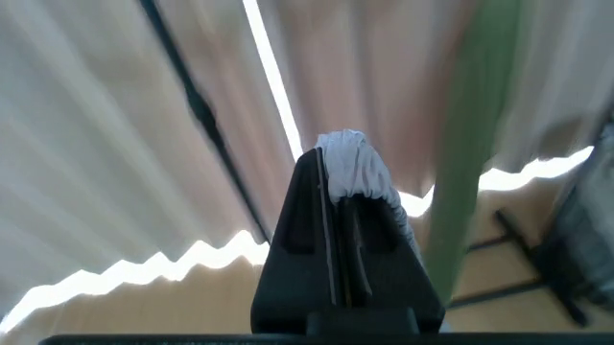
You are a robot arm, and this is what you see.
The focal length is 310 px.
### Depth of the spot at pixel (288, 154) from the viewer (centimetres)?
84.2 cm

### Can you tell me which is farther away, the spot at pixel (247, 287) or the spot at pixel (312, 37)?
The spot at pixel (247, 287)

### What distance is the spot at pixel (178, 299) from the camera at (centimetres)?
109.4 cm

### I want to know how far the spot at pixel (571, 303) is from the camera. [centimetres]
84.3 cm

### Depth of the spot at pixel (56, 75) from the viewer (centimetres)?
63.4 cm

